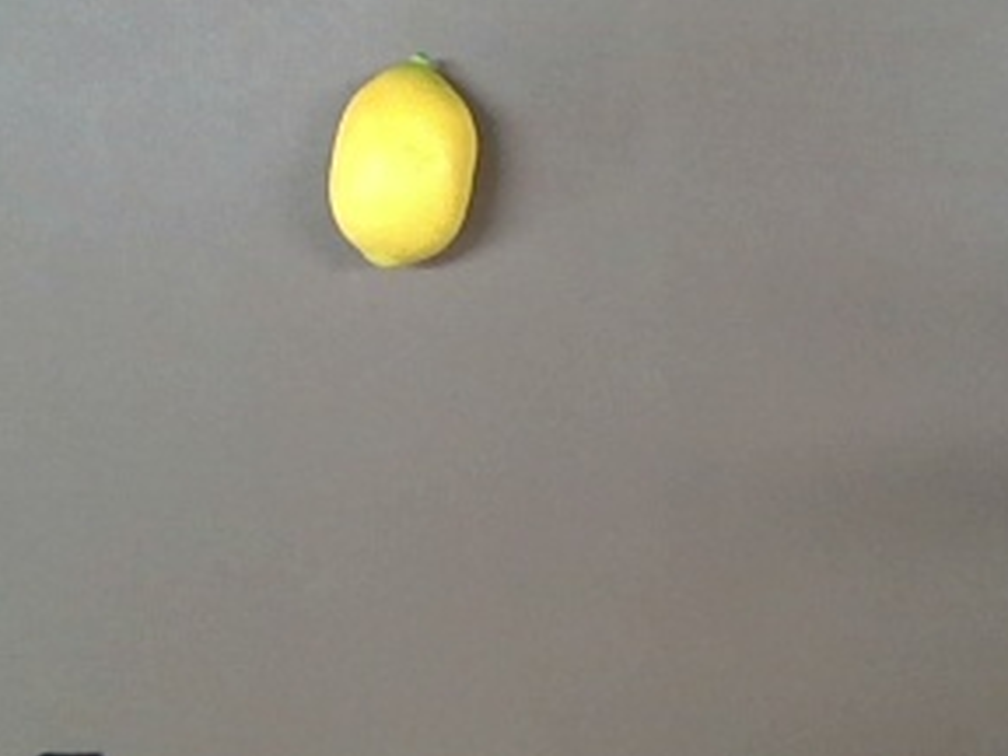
Roughly how long would you say the lemon at (x=400, y=173) is?
A) 19.3 cm
B) 4.6 cm
C) 2.3 cm
D) 9.4 cm

D) 9.4 cm

the lemon at (x=400, y=173), width
A) 6.1 cm
B) 0.8 cm
C) 1.5 cm
D) 3.1 cm

A) 6.1 cm

camera to the lemon at (x=400, y=173) distance pls
A) 57.4 cm
B) 125.6 cm

A) 57.4 cm

